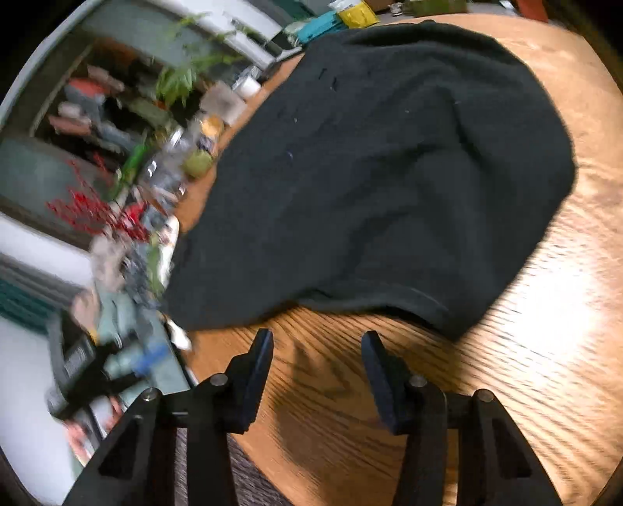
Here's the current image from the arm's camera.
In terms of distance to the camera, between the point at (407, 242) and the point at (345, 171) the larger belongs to the point at (345, 171).
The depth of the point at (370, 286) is 5.1 in.
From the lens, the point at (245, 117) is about 18.1 in away.
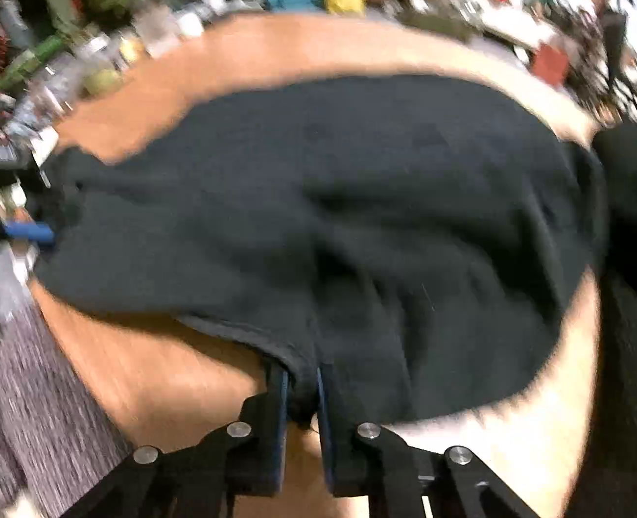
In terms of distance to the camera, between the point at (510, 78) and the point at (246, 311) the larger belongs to the point at (510, 78).
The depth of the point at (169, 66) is 15.1 in.
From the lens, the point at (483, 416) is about 5.5 in away.
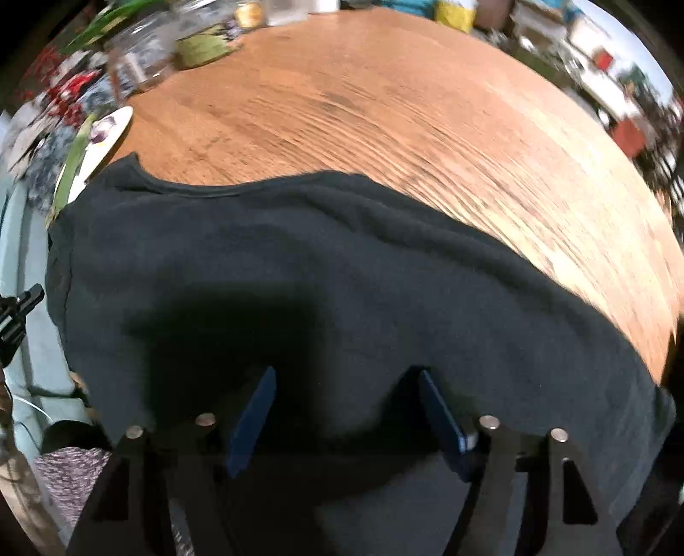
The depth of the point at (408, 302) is 5.3 in.
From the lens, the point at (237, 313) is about 5.3 in away.
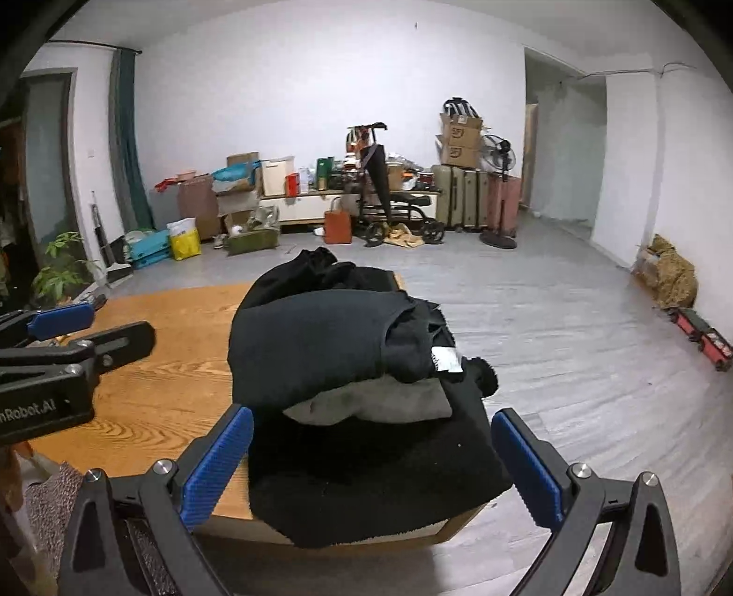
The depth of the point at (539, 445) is 3.3 in.
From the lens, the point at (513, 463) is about 3.6 in away.
